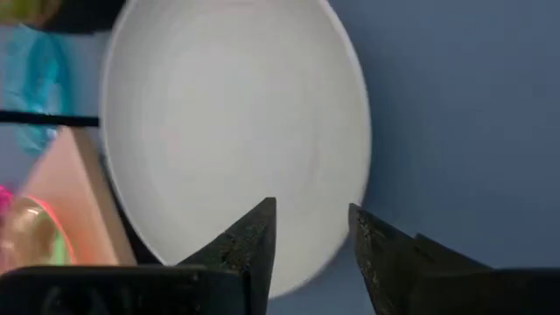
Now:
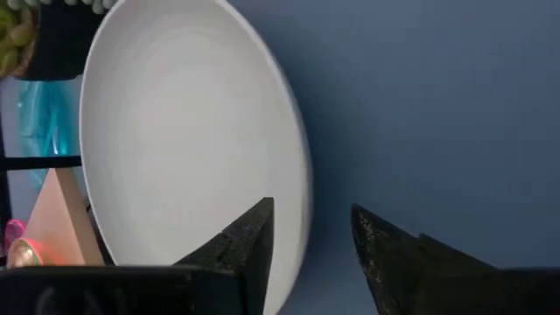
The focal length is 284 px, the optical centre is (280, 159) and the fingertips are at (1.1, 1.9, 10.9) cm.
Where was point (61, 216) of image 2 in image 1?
[76, 177]
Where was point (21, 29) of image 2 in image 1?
out of view
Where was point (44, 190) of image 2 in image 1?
[53, 148]
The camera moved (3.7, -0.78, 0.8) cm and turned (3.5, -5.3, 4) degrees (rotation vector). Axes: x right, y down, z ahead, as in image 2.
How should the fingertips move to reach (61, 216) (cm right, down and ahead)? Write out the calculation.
Same point in image 1: (76, 177)
Lens distortion: small
With the camera's turn undone = (76, 177) rotated by (-3.5, 5.3, -4) degrees = (114, 206)
Parallax in x = 114 − 61 = 53 px
Pixels from centre = 114 − 280 = -166 px
Depth = (focal length × move right − pixels from centre × move ahead) ÷ parallax = (284 × 3.7 − (-166) × 0.8) ÷ 53 = (1050.8 − (-132.8)) ÷ 53 = 1183.6 ÷ 53 = 22.3 cm
Right of the camera ≈ -17.4 cm
Down from the camera ≈ 4.5 cm
From the fingertips = (right, down, depth) − fingertips = (-17.4, 4.5, 22.3) − (1.1, 1.9, 10.9) = (-18.5, 2.6, 11.4) cm
Would the fingertips close on that exact spot? no
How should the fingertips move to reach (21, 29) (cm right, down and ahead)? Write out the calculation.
Same point in image 1: out of view, so can't triangulate
Estimated depth ≈ 18.2 cm
Right of the camera ≈ -16.8 cm
Down from the camera ≈ -8.5 cm
From the fingertips = (right, down, depth) − fingertips = (-16.8, -8.5, 18.2) − (1.1, 1.9, 10.9) = (-17.9, -10.4, 7.3) cm
Would the fingertips close on that exact spot? no
